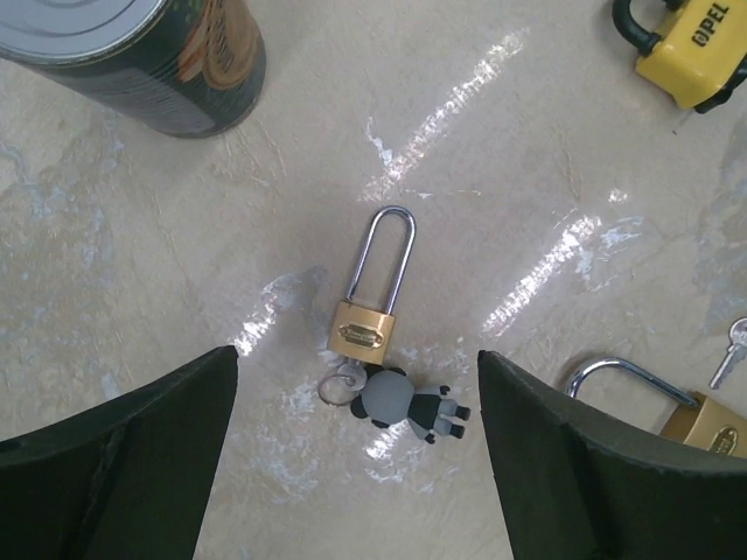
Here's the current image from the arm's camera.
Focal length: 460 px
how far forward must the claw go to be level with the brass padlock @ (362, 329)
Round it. 2 in.
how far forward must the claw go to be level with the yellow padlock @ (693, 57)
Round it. 5 in.
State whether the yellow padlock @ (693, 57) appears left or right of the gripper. Right.
